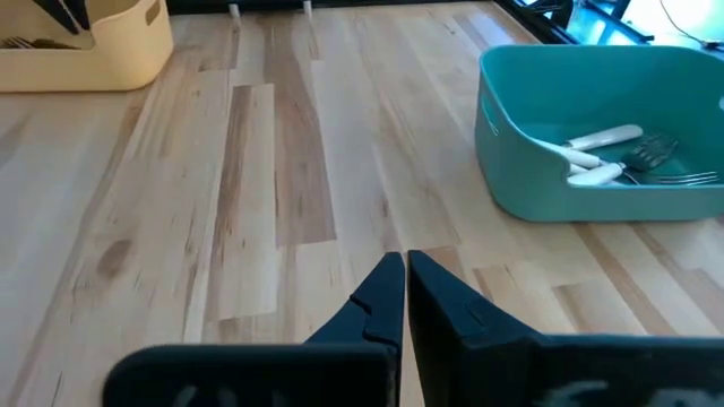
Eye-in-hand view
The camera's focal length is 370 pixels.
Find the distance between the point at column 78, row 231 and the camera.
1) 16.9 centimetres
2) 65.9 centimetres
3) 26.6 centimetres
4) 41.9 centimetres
3

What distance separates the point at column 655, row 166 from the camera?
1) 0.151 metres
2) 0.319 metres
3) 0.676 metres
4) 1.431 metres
2

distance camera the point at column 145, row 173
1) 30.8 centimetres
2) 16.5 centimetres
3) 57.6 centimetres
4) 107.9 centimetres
1

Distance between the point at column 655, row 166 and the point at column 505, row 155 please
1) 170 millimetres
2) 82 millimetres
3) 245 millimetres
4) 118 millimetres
1

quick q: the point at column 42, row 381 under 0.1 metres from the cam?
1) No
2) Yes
1

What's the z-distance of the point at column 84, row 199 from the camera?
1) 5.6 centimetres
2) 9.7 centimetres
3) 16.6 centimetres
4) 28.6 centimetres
4

